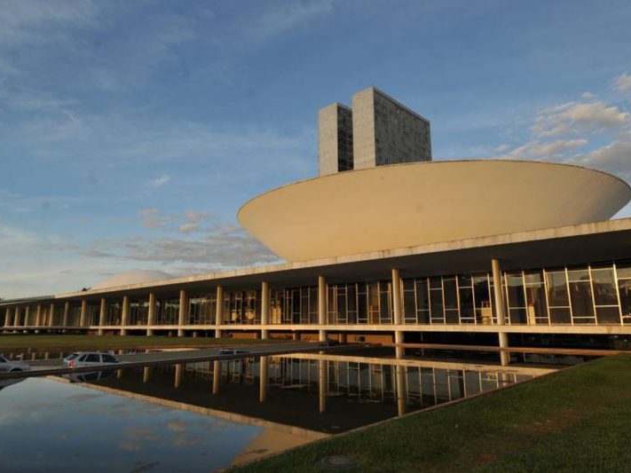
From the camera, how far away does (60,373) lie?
19167 millimetres

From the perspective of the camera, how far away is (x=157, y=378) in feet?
57.3

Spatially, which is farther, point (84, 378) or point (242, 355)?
point (242, 355)

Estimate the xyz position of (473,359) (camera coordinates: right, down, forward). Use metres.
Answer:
(8.49, 6.63, 24.22)

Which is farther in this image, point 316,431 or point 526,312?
point 526,312

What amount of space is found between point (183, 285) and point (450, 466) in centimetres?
4862

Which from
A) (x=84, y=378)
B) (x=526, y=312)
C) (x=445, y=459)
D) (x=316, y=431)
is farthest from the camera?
(x=526, y=312)

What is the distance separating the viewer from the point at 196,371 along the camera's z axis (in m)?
19.7

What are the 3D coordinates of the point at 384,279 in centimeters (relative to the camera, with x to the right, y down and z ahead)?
(645, 396, 4199)

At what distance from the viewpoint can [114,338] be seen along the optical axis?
47894mm

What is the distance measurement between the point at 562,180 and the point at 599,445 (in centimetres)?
2994

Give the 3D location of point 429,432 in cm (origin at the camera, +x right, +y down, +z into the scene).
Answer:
(202, 348, 802)

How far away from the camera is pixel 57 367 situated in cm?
2027

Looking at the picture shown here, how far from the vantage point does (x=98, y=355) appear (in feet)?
70.3

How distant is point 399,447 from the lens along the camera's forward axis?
7.15 metres

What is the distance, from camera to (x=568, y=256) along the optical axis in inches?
1130

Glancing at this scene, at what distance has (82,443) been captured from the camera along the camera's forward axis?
28.7ft

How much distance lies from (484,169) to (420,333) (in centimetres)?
1596

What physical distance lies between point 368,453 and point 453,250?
22432 millimetres

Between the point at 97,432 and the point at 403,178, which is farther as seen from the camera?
the point at 403,178

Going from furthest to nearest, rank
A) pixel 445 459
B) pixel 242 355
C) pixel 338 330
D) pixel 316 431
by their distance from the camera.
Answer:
pixel 338 330
pixel 242 355
pixel 316 431
pixel 445 459

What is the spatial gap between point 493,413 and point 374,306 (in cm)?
3310

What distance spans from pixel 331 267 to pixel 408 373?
57.8 feet
